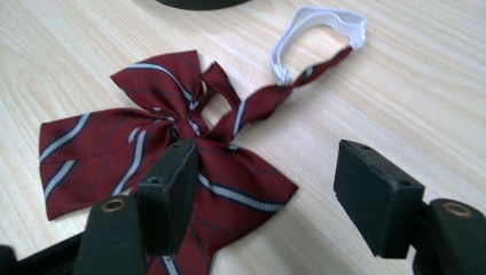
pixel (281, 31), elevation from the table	0 cm.
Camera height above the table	14 cm.
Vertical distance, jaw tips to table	4 cm.
